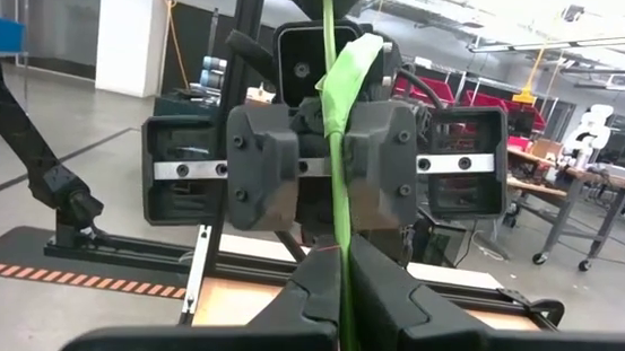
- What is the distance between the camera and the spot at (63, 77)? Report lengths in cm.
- 548.6 centimeters
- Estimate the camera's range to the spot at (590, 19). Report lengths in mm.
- 4779 millimeters
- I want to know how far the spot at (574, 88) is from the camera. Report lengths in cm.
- 508.3 centimeters
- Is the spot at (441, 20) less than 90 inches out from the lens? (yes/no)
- no
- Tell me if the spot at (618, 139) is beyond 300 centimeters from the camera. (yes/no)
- yes
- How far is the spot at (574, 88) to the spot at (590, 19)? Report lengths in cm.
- 86.7 centimeters
